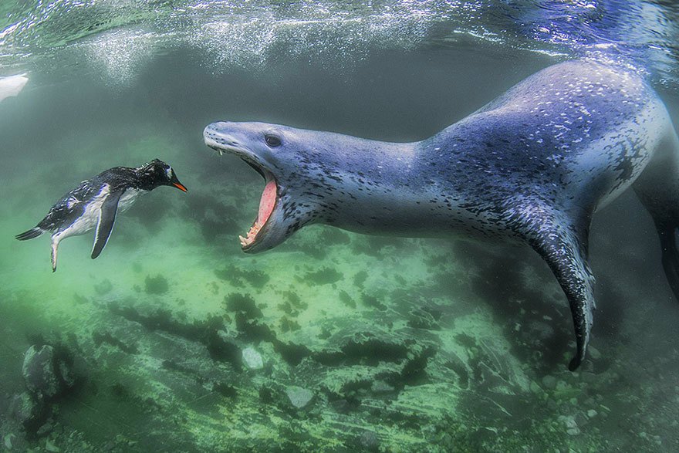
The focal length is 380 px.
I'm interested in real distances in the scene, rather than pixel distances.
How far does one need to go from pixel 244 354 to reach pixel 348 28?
11.2m

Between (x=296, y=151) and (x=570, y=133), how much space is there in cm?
225

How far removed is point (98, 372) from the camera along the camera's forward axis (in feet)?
13.5

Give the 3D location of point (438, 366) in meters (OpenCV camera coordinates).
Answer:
(1.07, 1.52, 4.12)

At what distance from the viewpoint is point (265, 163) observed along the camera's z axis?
9.24 feet

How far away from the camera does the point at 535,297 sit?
222 inches

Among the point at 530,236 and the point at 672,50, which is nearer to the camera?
the point at 530,236

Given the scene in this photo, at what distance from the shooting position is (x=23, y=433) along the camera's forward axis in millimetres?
3590

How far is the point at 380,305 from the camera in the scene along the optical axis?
5.04 meters

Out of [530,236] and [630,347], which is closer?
[530,236]

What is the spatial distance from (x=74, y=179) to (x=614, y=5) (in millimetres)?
12117

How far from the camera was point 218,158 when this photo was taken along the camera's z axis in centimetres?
962

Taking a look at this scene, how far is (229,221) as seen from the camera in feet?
24.4

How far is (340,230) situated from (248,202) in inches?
93.5

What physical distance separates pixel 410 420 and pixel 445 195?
2.12 m

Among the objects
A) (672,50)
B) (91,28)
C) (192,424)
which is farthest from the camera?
(91,28)

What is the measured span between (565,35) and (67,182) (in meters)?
12.8

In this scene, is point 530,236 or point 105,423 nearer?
point 530,236

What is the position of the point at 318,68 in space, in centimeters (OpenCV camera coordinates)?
(-134, -996, 2397)

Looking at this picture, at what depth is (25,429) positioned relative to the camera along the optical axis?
11.9 feet

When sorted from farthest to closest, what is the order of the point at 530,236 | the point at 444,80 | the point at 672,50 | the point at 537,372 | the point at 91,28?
the point at 444,80, the point at 91,28, the point at 672,50, the point at 537,372, the point at 530,236

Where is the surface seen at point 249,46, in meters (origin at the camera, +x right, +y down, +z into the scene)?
(-3.81, -7.62, 16.14)

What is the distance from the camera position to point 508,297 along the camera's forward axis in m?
5.49
